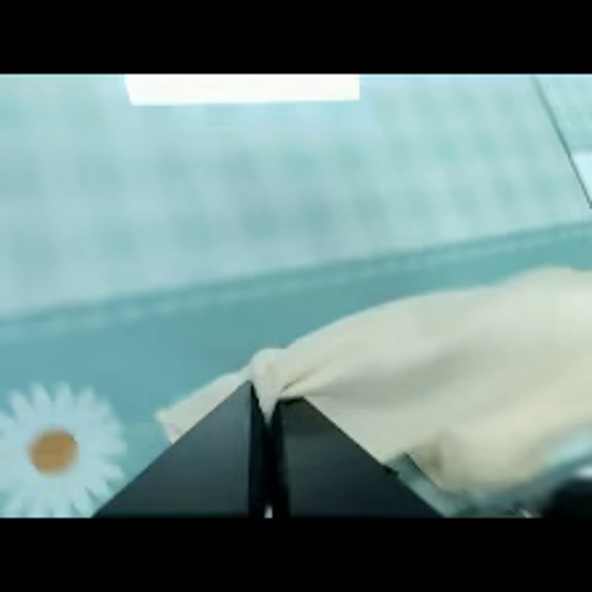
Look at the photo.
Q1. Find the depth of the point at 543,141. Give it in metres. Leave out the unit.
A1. 0.944

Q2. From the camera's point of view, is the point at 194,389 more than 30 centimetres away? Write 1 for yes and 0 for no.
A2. 1

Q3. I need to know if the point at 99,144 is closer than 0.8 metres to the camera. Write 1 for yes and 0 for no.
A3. 1

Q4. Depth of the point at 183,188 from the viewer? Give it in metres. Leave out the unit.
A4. 0.660

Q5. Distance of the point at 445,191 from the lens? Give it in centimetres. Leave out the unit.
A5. 82.0

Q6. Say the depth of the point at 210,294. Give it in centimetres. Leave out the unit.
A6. 62.5

